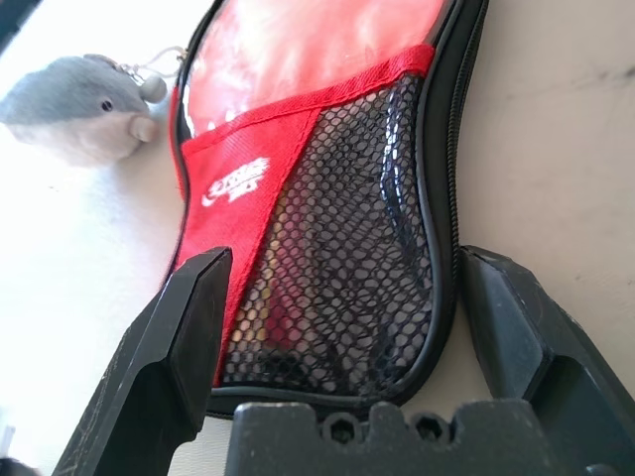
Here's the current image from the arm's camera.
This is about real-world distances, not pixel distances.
The Euclidean distance from the point at column 573, row 346 to the point at column 230, row 383 measures 9.6 cm.
Seen from the camera, of the point at column 317, row 159 and the point at column 573, row 346 the further one is the point at column 317, row 159.
The point at column 193, row 158 is more remote from the camera than the point at column 230, row 383 by 6.8 cm.
Measured in 3D, the distance from the point at column 193, row 158 to the point at column 317, row 159 is 7.7 cm.
The point at column 228, row 338 sits 13.2 cm from the camera.
The estimated depth of the point at column 354, row 314 from the camera is 11.8 cm.
Taking depth into account, the point at column 286, row 265 and the point at column 354, row 314 are 2.9 cm apart.
